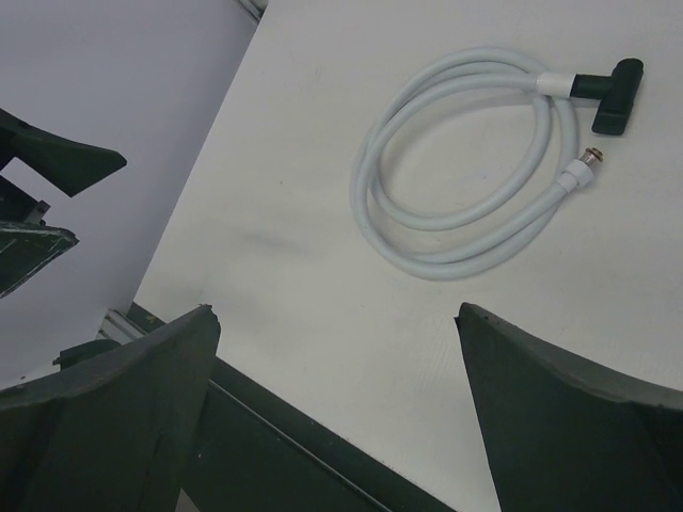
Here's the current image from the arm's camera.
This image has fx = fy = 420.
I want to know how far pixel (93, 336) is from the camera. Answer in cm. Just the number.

82.4

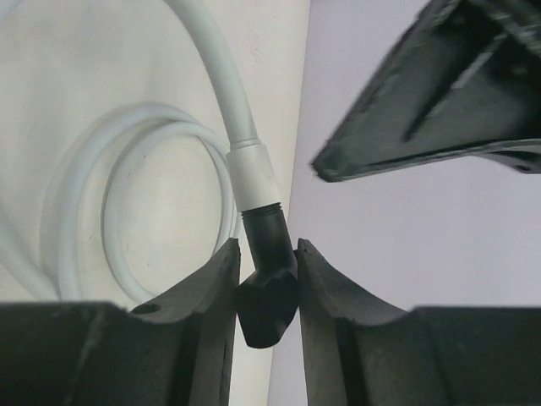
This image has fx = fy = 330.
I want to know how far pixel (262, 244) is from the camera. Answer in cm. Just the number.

14.9

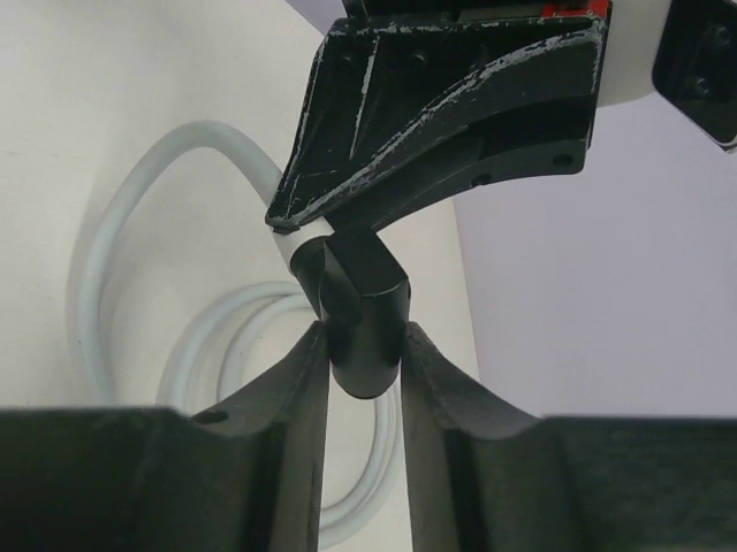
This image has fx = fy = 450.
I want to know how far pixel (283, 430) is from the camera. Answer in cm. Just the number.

6.9

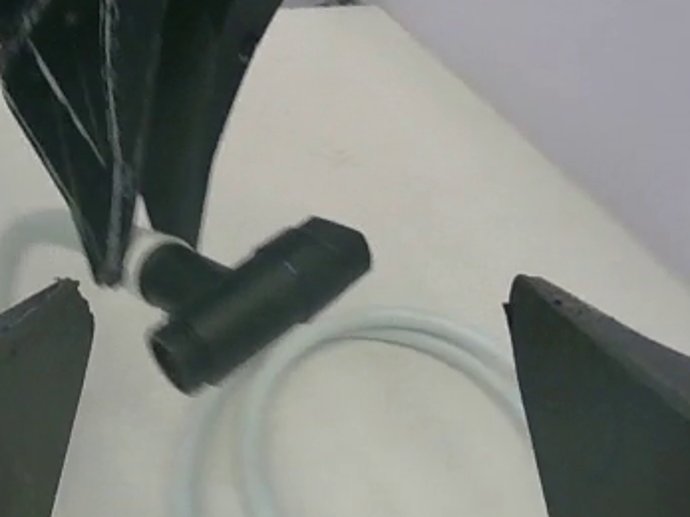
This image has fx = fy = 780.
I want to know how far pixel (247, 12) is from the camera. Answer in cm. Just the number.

23.0

